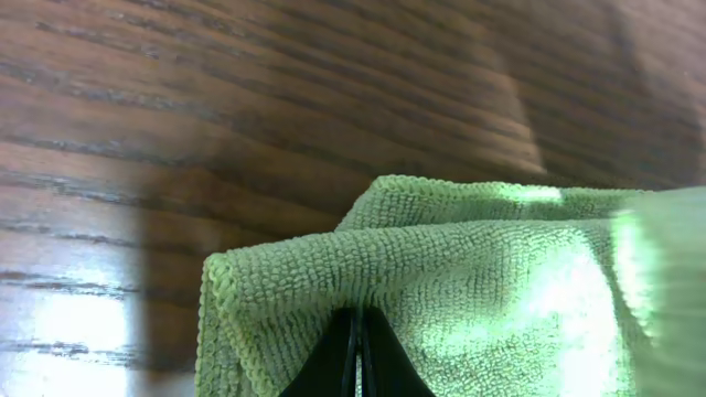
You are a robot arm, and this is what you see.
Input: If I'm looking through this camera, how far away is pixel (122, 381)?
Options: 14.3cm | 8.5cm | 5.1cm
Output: 8.5cm
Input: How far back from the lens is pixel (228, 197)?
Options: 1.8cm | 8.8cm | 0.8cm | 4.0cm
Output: 8.8cm
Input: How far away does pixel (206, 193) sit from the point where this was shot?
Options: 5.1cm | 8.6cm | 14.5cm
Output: 8.6cm
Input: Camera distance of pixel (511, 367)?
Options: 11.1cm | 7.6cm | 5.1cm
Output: 11.1cm
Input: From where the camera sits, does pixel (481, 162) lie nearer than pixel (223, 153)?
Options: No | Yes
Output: No
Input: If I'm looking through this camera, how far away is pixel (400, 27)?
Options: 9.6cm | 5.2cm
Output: 9.6cm
